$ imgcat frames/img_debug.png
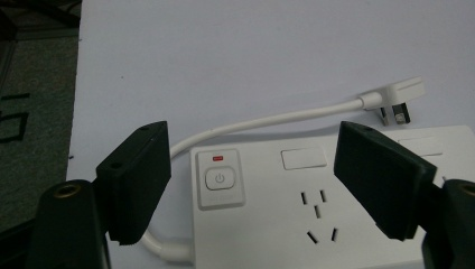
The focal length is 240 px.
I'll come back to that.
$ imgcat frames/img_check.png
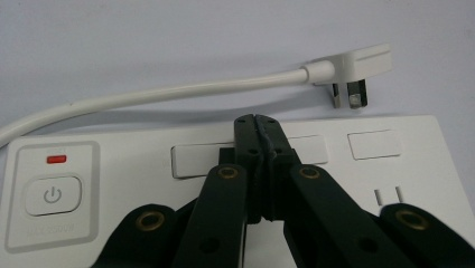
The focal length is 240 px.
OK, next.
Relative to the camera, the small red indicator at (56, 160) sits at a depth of 94 millimetres.
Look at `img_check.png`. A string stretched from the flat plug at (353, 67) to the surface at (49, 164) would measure 146 millimetres.
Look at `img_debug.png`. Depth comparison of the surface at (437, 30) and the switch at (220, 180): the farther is the surface at (437, 30).
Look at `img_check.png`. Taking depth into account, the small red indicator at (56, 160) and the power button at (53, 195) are 14 millimetres apart.
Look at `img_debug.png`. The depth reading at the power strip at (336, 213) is 151 millimetres.
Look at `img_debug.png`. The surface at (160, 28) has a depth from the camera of 249 millimetres.
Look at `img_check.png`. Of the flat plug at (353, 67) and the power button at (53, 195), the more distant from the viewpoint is the flat plug.
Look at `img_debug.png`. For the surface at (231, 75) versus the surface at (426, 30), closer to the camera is the surface at (231, 75).
